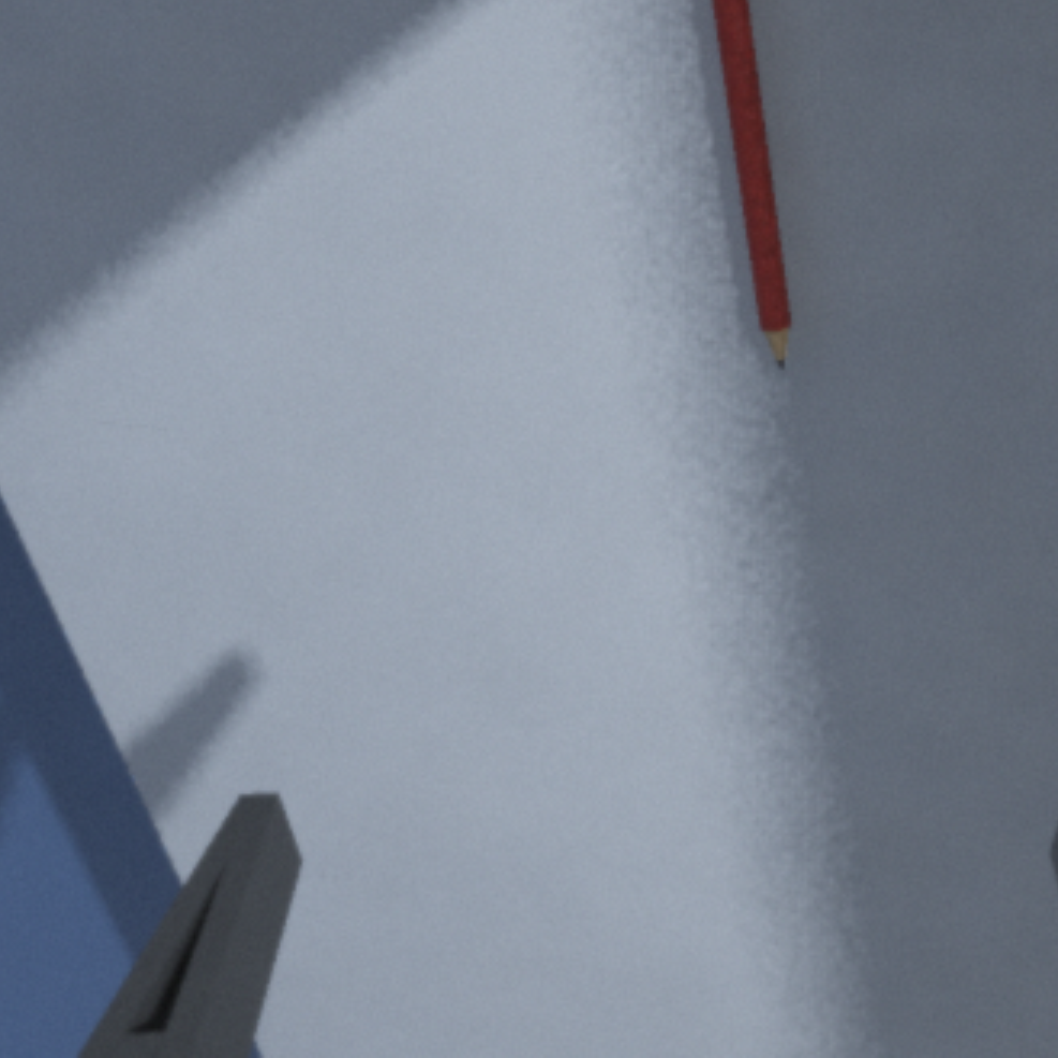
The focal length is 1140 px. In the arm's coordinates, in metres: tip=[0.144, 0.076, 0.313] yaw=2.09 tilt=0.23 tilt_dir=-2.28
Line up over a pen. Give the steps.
Pen: at (747, 117)
Where the gripper would land: (736, 279)
Offset right in the picture ≈ 0.002 m
Offset up in the picture ≈ 0.044 m
Picture right, in the arm's axes = (cos(yaw), sin(yaw)) = (cos(2.09), sin(2.09)) = (-0.496, 0.868)
Picture up, in the arm's axes = (-sin(yaw), cos(yaw)) = (-0.868, -0.496)
Move = offset right × picture right + offset up × picture up = 0.002 × (-0.496, 0.868) + 0.044 × (-0.868, -0.496) = (-0.039, -0.020) m
Target = tip + move = (0.144, 0.076) + (-0.039, -0.020) = (0.105, 0.056) m
Distance to move = √((-0.039)² + (-0.020)²) = 0.044 m
Lined up already (within 0.02 m)? 0.044 ≥ 0.02, so no
